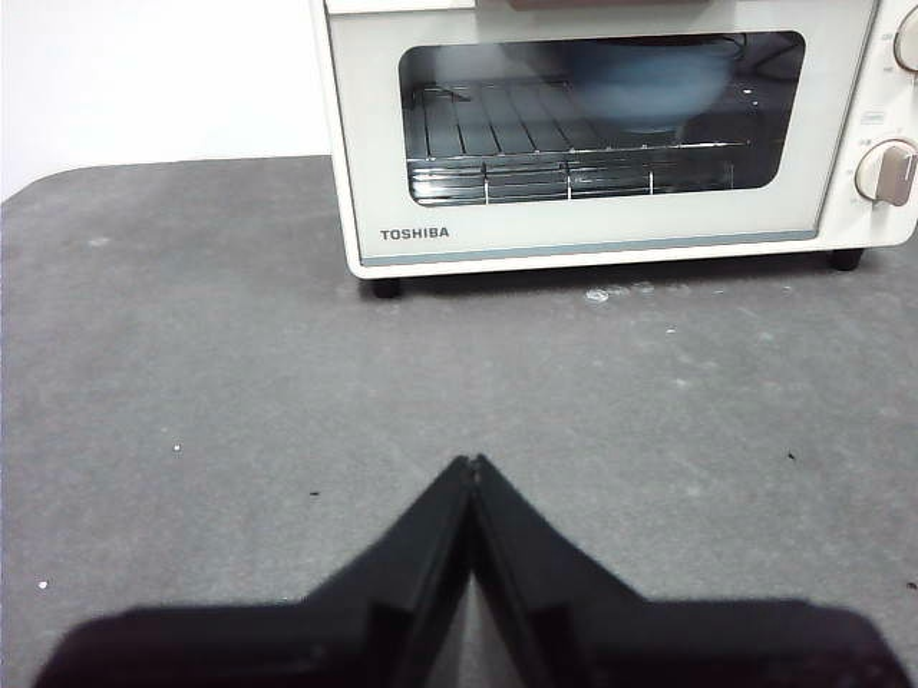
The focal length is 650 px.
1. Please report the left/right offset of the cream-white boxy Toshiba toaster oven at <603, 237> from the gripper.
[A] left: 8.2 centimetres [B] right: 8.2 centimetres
B
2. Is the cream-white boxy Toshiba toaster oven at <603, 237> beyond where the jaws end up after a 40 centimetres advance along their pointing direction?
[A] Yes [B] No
B
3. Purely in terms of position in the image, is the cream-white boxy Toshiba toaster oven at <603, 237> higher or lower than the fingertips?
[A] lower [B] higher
B
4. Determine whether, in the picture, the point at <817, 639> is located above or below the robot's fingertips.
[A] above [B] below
B
